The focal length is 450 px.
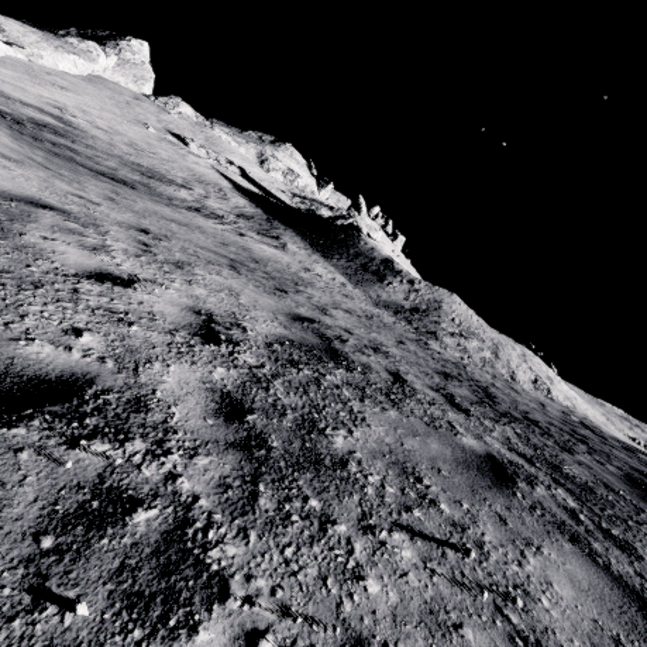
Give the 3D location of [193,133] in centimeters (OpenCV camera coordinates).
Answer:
(-1226, -1813, 4227)

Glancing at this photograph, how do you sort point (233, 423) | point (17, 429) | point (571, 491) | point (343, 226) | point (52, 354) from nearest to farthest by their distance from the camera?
point (17, 429) → point (52, 354) → point (233, 423) → point (571, 491) → point (343, 226)

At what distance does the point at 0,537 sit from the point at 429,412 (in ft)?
15.1

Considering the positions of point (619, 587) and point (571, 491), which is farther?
point (571, 491)

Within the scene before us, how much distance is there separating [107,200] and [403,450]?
309 inches

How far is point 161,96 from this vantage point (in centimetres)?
4614

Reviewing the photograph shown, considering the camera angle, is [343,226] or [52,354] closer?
[52,354]

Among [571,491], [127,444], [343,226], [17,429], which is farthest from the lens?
[343,226]

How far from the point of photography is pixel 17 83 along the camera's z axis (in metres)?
23.2

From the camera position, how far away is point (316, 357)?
5.55 m

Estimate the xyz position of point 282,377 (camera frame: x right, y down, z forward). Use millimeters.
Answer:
(-378, 495, 4279)

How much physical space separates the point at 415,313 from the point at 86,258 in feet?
63.4

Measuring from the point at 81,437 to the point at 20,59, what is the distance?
119ft

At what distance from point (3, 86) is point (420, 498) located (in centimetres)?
2679

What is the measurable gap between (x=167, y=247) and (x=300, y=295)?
4.40m

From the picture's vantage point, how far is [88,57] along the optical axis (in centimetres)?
3625

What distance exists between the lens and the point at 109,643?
1.36 meters

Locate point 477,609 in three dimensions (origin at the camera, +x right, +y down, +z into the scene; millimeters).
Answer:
(747, 1380, 2238)

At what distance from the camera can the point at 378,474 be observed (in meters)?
3.19

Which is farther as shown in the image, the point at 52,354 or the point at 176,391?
the point at 176,391

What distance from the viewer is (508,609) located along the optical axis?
2348 mm

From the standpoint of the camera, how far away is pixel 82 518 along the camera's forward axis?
5.58 feet

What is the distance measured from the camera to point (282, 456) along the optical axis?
2.84m
